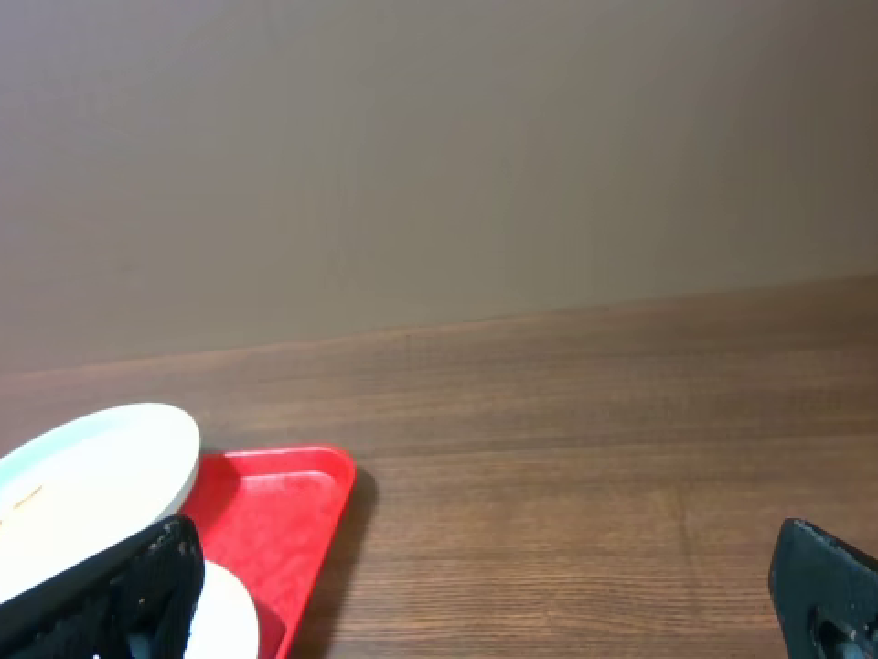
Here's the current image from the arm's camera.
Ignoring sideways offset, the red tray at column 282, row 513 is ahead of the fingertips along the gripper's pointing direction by 0.236 m.
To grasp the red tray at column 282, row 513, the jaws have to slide left.
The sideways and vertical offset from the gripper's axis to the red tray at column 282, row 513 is 0.138 m to the left and 0.207 m down.
